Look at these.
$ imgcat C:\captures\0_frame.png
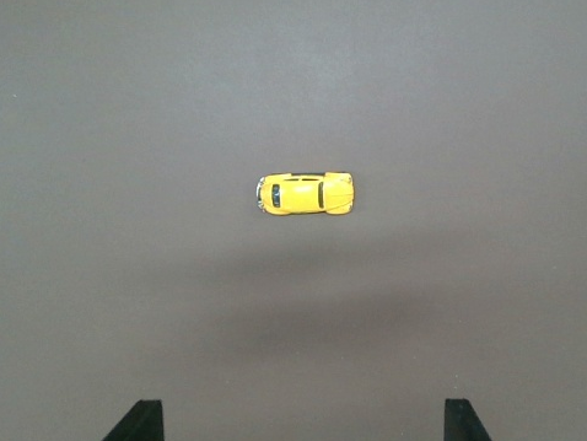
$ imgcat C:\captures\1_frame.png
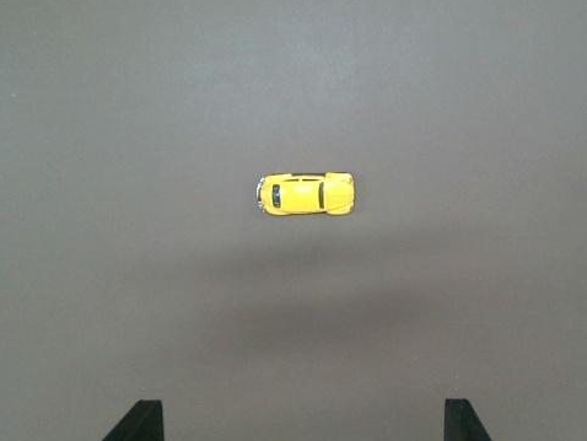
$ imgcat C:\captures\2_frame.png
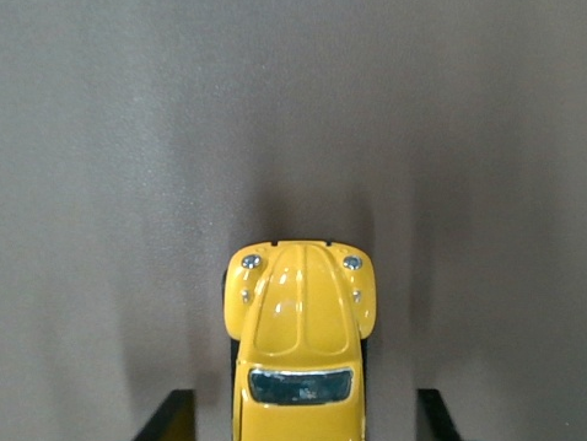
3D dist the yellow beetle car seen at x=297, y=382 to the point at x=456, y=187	8 centimetres.
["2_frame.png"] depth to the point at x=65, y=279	16 centimetres.
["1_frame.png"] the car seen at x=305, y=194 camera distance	52 centimetres.
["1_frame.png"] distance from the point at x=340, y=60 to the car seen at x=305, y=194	16 centimetres.
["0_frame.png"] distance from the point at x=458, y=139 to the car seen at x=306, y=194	19 centimetres.
